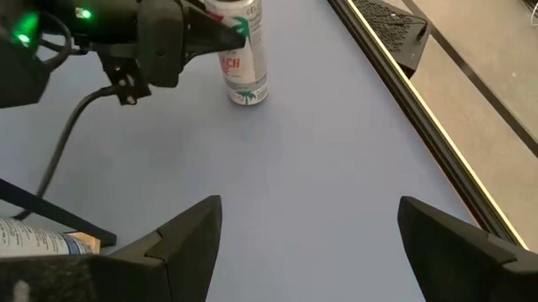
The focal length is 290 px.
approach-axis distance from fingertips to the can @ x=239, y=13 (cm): 21.3
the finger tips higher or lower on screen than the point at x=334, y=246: higher
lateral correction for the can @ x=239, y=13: left
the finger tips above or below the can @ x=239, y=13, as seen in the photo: below
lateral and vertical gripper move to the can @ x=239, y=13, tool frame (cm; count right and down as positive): -5.7, -9.1
